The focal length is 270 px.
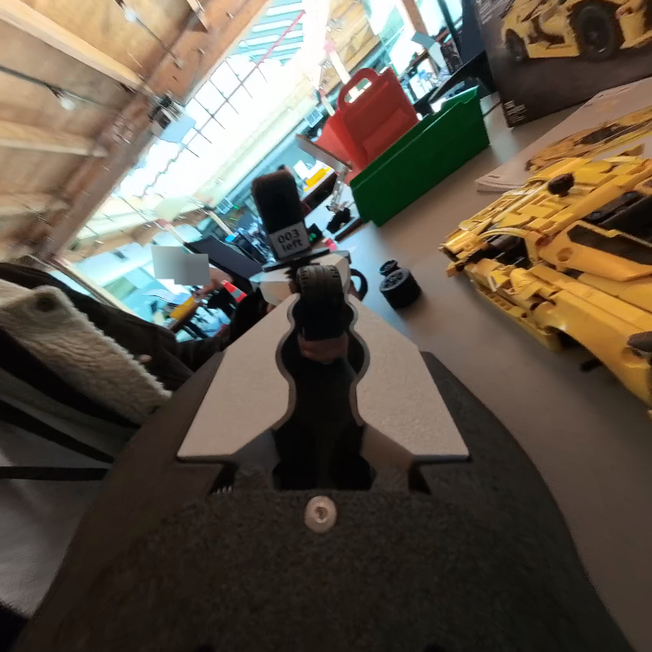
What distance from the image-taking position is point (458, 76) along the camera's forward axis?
79.5 centimetres

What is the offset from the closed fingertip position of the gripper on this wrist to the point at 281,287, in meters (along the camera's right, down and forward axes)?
(-0.029, -0.011, 0.031)

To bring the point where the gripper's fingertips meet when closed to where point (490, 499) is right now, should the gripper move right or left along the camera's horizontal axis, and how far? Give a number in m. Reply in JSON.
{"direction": "right", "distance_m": 0.034}

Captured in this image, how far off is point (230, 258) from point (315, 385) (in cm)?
114.5

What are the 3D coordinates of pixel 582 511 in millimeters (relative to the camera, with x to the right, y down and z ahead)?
(115, 83, 123)

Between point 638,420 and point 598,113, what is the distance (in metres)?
0.43

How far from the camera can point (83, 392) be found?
24.9 centimetres

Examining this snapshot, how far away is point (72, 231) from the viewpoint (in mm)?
4686

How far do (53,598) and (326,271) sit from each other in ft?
0.42

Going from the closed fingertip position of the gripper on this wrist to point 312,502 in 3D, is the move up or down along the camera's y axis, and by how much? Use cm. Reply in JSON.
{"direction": "down", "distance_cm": 4.8}

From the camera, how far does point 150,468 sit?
0.06 m

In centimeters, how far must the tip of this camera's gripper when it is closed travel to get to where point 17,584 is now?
26.2

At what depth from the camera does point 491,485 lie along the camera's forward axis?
0.06 metres

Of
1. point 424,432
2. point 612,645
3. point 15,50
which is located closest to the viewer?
point 612,645

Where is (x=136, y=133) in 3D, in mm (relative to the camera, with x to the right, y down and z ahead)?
(-2889, -2931, 4174)

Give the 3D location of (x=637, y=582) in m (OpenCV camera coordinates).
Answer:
(0.115, 0.095, 0.101)

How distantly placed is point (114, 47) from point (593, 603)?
18.125ft

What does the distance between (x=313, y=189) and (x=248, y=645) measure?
3180mm

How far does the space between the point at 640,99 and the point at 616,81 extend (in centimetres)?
8.6

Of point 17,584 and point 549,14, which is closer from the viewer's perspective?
point 17,584

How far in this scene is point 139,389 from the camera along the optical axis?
0.28 meters

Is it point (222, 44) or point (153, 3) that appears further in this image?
point (222, 44)

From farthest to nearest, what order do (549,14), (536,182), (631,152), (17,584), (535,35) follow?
(535,35) > (549,14) > (536,182) > (631,152) > (17,584)

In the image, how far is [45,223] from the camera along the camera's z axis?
470.4cm

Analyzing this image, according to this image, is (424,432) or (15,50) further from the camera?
(15,50)

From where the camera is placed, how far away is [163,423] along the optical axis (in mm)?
70

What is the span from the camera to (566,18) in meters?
0.36
